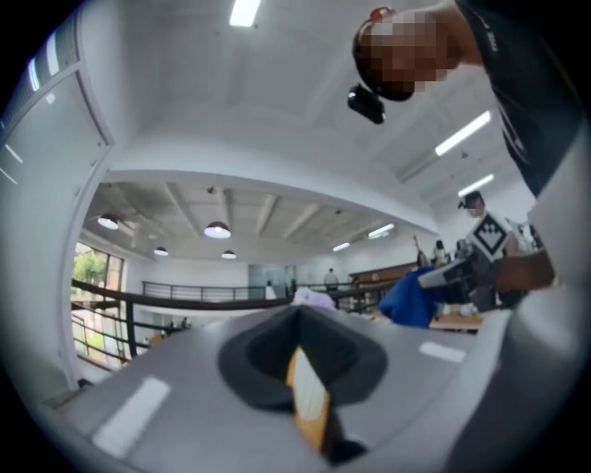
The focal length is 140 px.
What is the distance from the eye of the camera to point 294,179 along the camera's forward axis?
1.58 meters

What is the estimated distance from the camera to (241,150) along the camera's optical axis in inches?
56.35

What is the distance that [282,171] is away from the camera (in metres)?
1.55

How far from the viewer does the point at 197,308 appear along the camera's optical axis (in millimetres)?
859

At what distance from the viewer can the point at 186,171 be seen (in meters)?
1.09

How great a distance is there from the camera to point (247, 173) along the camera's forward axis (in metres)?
1.36

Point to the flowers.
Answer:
(314, 298)

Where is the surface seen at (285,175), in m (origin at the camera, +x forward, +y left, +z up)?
(1.549, 0.137, 0.714)

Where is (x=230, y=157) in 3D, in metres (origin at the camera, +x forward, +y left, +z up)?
(1.338, 0.749, 0.885)

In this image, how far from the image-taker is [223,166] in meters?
1.26

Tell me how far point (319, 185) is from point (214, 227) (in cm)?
208.5

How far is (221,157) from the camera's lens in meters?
1.29

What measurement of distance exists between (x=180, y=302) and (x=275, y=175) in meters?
1.54
